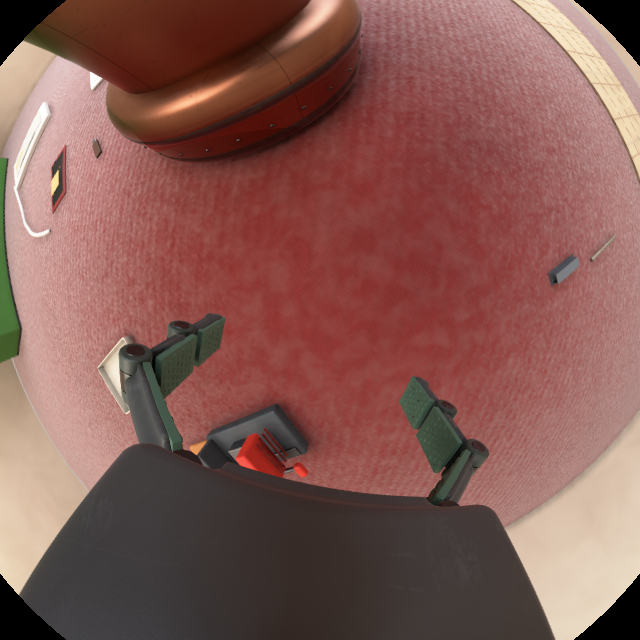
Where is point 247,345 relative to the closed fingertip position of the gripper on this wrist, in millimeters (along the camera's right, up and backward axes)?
(-142, -20, -303)

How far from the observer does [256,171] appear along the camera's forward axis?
1.286 ft

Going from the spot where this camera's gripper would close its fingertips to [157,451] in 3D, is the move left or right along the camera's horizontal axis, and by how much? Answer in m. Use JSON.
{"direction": "left", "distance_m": 0.029}

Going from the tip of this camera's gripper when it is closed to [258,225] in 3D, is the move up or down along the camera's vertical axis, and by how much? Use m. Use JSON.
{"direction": "up", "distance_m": 0.202}

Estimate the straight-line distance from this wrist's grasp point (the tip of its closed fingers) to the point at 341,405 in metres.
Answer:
0.35

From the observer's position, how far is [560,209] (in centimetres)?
32.5

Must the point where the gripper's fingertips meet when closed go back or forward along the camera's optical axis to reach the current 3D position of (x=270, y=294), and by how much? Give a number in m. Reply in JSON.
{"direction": "forward", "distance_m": 0.275}

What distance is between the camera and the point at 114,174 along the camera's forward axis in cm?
41.4

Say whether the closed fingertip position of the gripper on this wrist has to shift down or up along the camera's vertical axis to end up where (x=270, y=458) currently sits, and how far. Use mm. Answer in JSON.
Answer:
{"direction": "down", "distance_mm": 233}

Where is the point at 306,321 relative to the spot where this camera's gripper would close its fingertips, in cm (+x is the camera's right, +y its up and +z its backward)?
(-2.3, 2.8, -27.9)

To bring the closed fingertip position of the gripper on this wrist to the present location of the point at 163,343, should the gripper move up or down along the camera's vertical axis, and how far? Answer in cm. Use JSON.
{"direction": "up", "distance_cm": 1.9}

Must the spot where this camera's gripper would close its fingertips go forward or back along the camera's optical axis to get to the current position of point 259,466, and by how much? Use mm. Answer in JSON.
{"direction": "forward", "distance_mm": 211}

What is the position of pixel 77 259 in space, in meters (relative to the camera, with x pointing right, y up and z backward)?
(-0.756, 0.189, -0.483)

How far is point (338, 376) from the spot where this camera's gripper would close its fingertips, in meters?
0.31

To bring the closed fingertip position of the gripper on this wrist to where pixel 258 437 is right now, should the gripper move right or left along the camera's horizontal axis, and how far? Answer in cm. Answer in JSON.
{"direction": "left", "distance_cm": 11.6}

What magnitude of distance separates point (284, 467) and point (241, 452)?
111 millimetres

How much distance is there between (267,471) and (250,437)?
74 mm

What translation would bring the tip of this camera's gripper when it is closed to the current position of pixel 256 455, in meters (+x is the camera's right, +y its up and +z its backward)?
(-0.113, -0.215, -0.222)

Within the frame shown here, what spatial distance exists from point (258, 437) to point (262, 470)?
6.7 cm

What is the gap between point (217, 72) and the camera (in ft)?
0.59
